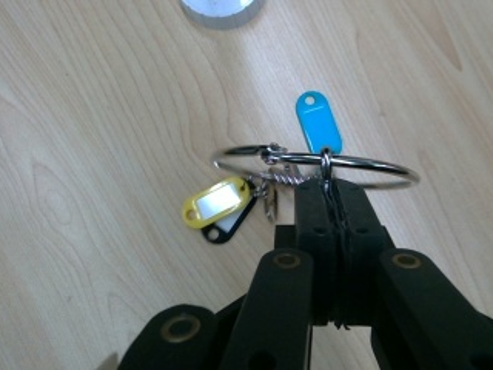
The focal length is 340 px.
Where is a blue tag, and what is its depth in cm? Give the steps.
Position in the image: (319, 124)
Edges: (303, 129), (333, 119)
Size in the image = √((333 − 303)² + (129 − 119)²) = 32 px
Actual size ≈ 2.1 cm
Distance = focal length × actual size / size in the image = 340 × 2.1 / 32 = 22.3 cm
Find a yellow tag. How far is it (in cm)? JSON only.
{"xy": [216, 202], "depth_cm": 21.2}
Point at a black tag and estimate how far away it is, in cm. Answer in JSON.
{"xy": [228, 225], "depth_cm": 21.6}
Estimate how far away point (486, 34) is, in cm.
22.9
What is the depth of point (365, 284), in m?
0.081
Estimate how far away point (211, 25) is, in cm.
21.8
